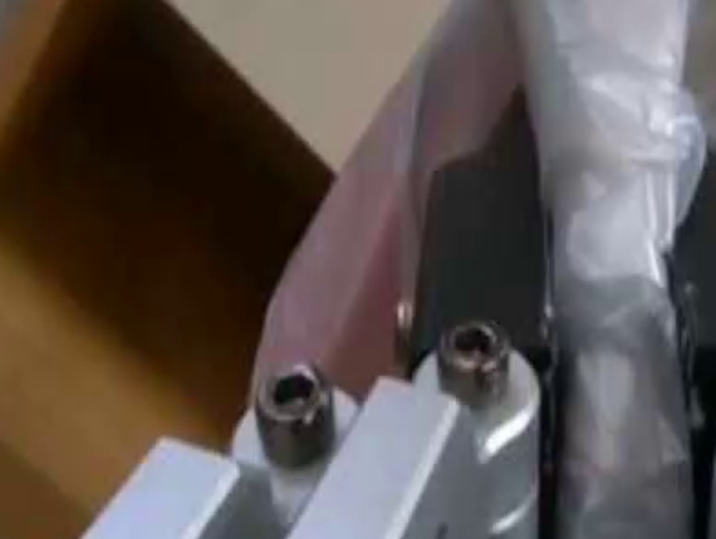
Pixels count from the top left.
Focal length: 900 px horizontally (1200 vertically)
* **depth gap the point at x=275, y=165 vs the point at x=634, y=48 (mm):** 626
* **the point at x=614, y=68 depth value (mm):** 104
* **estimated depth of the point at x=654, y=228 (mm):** 102
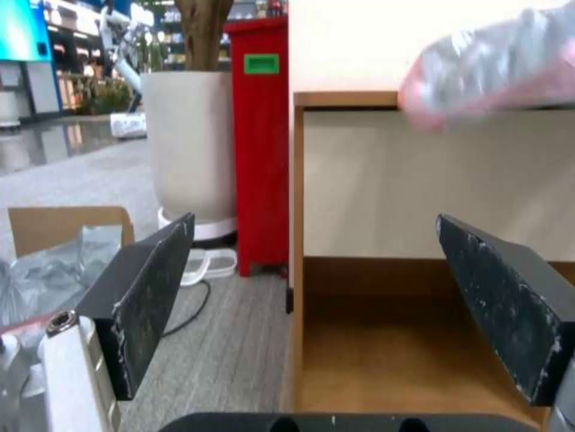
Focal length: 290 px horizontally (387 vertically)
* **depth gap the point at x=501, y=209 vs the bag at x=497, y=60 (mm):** 81
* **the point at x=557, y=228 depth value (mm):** 370
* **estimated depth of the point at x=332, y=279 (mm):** 747
